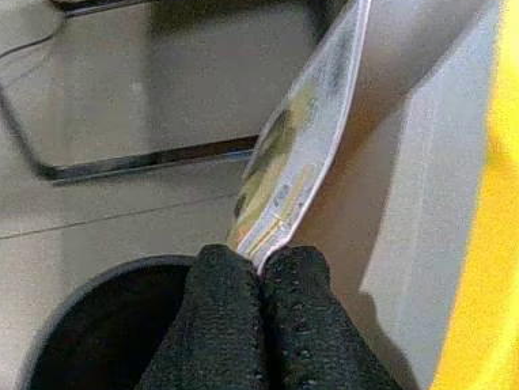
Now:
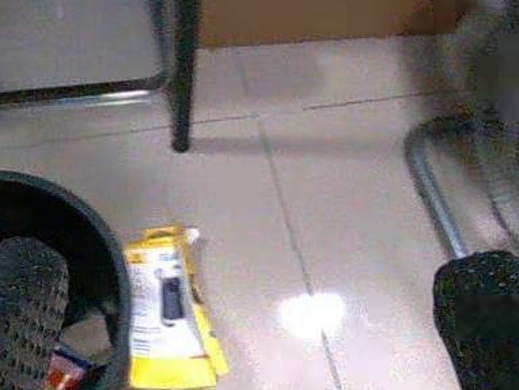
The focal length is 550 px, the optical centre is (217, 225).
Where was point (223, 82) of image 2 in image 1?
hidden
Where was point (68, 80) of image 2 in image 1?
[239, 132]
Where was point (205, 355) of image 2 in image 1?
out of view
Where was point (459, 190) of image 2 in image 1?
out of view
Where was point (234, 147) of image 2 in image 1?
hidden
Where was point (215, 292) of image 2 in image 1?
hidden
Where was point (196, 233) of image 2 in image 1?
hidden
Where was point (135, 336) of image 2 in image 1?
out of view
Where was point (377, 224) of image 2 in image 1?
out of view
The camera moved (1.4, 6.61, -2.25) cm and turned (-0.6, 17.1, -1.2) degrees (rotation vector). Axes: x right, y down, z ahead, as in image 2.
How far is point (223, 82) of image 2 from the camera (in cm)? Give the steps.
In image 1: hidden, so can't triangulate
Depth: about 83.9 cm
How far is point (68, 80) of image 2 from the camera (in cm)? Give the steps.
In image 1: (239, 132)
Lens distortion: small
Corrected for the turn = (239, 132) rotated by (0.6, -17.1, 1.2) degrees = (74, 122)
Disparity in y = 122 - 80 = 42 px
Pixels from centre = 122 - 225 = -103 px
Depth = (focal length * move down - pixels from centre * move ahead) / disparity = (550 * 6.61 - (-103) * (-2.25)) / 42 = (3635.5 - 231.75) / 42 = 3403.75 / 42 = 81.0 cm
